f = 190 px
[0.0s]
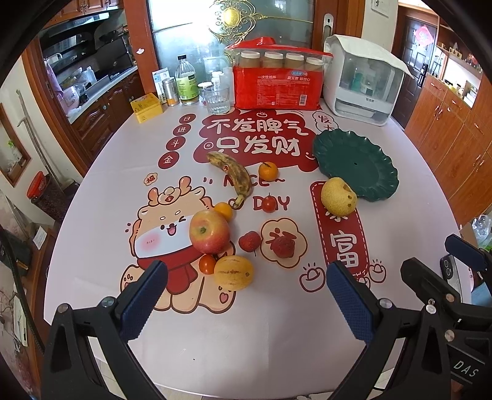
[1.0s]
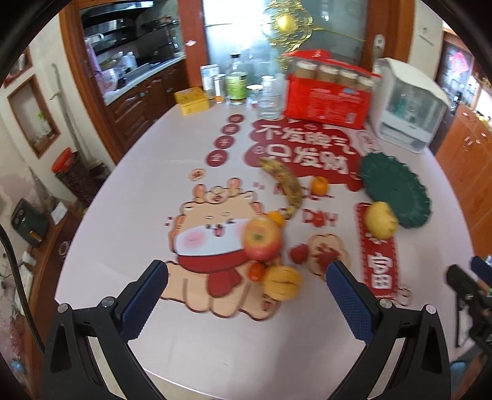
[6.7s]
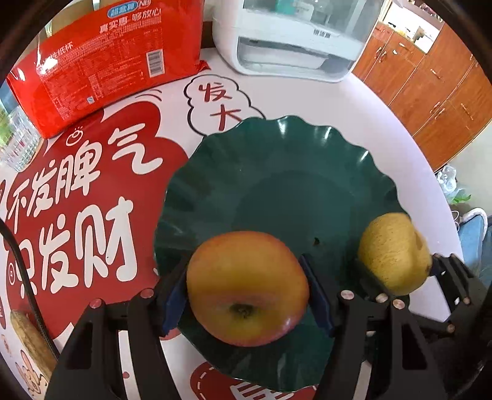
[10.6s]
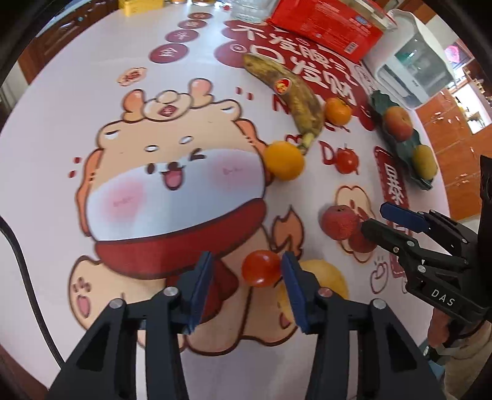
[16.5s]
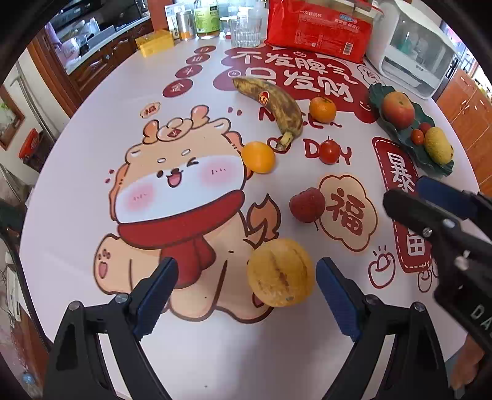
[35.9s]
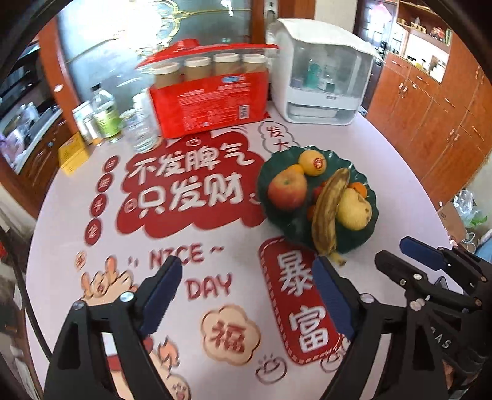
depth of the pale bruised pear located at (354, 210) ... 26 cm
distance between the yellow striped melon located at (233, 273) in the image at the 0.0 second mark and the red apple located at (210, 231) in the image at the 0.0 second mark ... 7 cm
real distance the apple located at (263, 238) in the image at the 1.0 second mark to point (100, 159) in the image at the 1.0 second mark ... 150 cm
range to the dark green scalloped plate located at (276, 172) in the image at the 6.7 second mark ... 16 cm
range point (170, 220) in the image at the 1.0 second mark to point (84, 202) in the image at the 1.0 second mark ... 127 cm
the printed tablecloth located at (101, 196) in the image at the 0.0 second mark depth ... 38 cm
